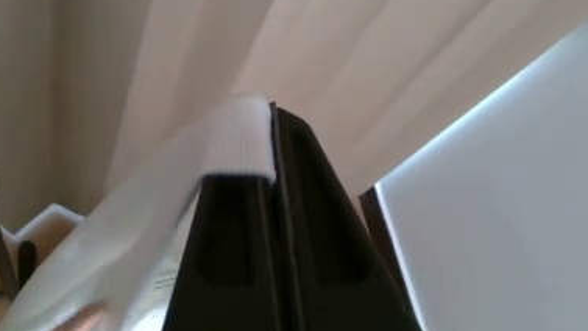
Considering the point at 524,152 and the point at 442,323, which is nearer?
the point at 524,152

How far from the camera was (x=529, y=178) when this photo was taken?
110.4 centimetres

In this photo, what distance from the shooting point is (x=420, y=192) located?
1.402 meters

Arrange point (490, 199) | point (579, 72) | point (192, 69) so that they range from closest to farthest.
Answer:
point (192, 69) → point (579, 72) → point (490, 199)

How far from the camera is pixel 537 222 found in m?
1.096

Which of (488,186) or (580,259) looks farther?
(488,186)

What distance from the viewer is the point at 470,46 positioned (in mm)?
951

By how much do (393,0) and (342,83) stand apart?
21.7cm

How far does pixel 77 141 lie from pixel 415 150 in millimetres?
849

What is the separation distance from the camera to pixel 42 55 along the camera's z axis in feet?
2.412

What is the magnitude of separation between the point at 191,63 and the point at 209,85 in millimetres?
64

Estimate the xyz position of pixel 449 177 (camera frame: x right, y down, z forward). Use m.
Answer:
(0.376, 0.027, 1.305)

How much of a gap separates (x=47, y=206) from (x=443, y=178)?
100.1cm

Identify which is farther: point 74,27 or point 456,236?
point 456,236

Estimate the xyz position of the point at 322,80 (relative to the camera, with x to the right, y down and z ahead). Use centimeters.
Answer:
(4.8, -15.4, 92.8)

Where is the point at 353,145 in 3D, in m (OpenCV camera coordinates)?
(0.138, -0.048, 1.252)

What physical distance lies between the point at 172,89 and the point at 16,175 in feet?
1.291

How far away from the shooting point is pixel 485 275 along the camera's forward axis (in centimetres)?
121.7

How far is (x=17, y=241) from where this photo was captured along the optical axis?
118.0 centimetres

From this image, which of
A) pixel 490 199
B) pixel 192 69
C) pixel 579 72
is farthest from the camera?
pixel 490 199

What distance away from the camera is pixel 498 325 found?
1.194 meters

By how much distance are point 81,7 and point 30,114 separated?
0.283m

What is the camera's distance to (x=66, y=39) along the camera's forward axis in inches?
28.12
